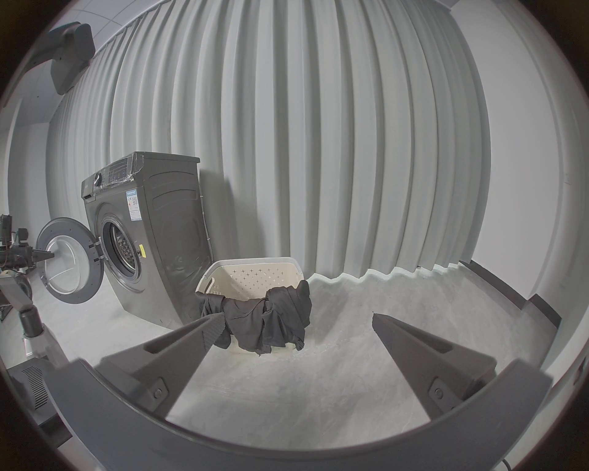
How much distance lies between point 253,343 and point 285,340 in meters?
0.113

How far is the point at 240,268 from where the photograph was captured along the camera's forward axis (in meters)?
0.707

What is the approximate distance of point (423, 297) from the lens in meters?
0.854

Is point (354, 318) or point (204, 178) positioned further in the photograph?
point (204, 178)

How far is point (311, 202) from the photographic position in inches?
36.74

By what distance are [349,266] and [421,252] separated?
1.971ft

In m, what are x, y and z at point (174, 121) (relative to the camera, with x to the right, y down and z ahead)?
(-0.787, -0.744, 0.741)

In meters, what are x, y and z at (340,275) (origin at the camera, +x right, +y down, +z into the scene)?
(0.348, 0.312, 1.180)

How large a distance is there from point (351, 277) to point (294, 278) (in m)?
0.626

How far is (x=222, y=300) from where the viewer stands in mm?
460

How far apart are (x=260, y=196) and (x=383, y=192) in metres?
0.806

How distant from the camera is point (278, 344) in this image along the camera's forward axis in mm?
469

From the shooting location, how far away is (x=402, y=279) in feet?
3.524

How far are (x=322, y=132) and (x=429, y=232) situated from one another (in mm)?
1059

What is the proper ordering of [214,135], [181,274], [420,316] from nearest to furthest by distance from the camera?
[181,274] → [420,316] → [214,135]

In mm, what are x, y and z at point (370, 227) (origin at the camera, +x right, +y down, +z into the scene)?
(490, -49, 969)

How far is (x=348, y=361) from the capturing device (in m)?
0.546

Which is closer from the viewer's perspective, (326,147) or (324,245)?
(326,147)

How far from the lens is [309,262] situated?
107.8cm

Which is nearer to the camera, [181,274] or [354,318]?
[181,274]

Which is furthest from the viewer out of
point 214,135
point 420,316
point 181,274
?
point 214,135

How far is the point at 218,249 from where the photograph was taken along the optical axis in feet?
3.376

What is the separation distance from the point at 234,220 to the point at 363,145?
0.908m
